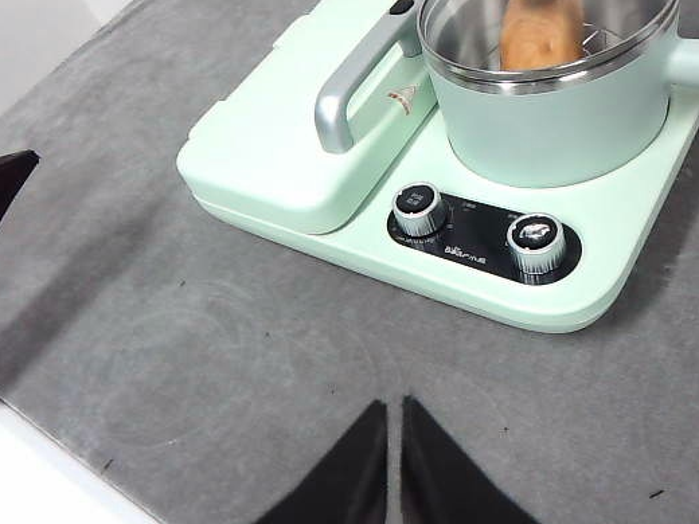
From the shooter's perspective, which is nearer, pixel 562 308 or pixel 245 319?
pixel 562 308

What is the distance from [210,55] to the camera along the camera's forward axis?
2.529 feet

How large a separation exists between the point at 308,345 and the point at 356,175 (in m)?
0.130

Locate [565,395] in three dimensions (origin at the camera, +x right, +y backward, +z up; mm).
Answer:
(132, -362, -82)

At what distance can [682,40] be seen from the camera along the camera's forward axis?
1.130 feet

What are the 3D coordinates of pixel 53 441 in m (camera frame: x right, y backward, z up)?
(-0.226, -0.481, -0.138)

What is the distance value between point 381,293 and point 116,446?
22.3cm

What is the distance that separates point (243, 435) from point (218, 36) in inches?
22.02

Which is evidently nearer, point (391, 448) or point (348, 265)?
point (391, 448)

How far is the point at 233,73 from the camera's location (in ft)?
2.389

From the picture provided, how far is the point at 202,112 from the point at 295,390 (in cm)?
39.2

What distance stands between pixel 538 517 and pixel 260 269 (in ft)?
0.963

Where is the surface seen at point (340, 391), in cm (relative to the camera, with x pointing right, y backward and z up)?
(-0.6, -41.8, -9.0)

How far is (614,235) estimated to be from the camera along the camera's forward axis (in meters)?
0.356

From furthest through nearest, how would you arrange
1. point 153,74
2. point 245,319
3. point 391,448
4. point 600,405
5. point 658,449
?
point 153,74 → point 245,319 → point 391,448 → point 600,405 → point 658,449

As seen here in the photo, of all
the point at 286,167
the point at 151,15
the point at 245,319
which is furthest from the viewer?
the point at 151,15

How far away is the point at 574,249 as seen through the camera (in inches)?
14.10

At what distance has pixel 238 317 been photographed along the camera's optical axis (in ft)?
1.610

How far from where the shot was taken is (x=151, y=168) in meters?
0.660

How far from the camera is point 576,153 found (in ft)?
1.212

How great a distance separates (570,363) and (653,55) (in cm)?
18.7

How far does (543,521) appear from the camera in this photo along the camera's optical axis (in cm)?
32.4
